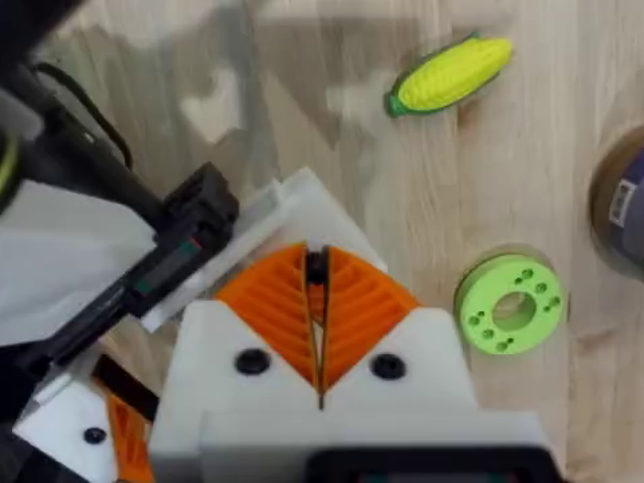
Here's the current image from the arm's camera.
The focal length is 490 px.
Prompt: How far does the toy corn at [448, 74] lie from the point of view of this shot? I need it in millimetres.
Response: Roughly 326 mm.

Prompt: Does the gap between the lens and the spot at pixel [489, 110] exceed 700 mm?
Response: No.

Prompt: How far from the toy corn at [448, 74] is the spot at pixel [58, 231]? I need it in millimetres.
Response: Roughly 271 mm.

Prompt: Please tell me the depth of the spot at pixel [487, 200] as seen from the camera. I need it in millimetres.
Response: Roughly 395 mm.

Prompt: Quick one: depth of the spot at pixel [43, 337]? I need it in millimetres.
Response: Roughly 174 mm.

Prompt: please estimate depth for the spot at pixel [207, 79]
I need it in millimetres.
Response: Roughly 340 mm.

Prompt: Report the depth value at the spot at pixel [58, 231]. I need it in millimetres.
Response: Roughly 134 mm.

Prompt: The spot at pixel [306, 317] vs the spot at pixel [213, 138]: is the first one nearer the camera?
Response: Yes.

